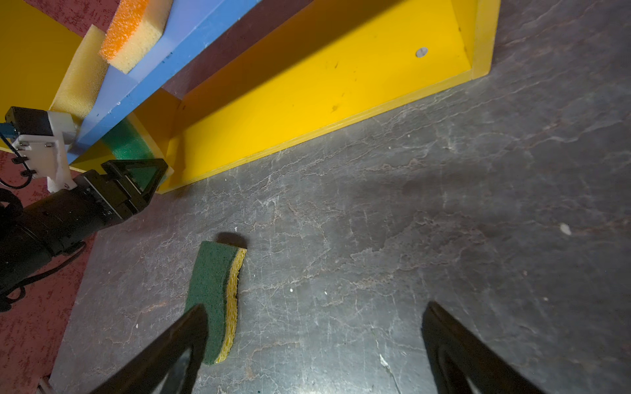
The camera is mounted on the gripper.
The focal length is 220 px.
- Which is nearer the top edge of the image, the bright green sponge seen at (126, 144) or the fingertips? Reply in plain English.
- The bright green sponge seen at (126, 144) is nearer the top of the image than the fingertips.
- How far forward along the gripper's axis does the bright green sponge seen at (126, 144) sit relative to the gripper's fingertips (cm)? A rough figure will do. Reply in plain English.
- 26 cm or so.
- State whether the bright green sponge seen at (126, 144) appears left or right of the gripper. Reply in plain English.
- Looks like left.
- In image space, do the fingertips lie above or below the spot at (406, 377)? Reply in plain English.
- The fingertips appear above the spot at (406, 377) in the 2D image.
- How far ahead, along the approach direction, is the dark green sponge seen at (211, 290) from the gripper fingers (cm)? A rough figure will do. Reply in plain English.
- About 11 cm.
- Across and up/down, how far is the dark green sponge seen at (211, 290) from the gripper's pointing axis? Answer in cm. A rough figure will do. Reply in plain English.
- It's 11 cm left and 11 cm down.
